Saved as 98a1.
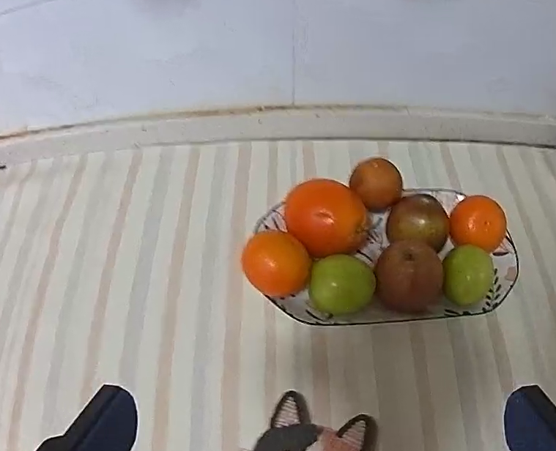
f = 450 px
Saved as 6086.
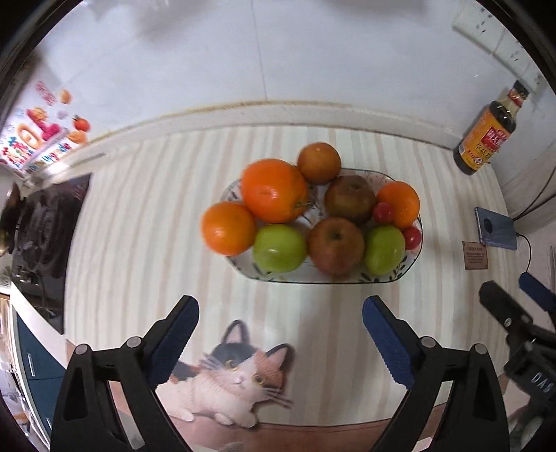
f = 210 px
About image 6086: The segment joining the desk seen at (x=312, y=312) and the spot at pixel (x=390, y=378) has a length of 15.3 cm.
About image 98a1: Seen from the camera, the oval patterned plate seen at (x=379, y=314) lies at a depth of 40.5 cm.
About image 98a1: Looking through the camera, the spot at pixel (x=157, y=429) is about 36.5 cm away.
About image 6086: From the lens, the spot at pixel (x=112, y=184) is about 34.2 cm away.
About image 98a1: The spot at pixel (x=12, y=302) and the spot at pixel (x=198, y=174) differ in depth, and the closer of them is the spot at pixel (x=12, y=302).
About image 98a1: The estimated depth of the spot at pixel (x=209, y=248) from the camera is 48.1 cm.
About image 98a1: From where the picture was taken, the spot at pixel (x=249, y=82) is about 52.4 cm away.
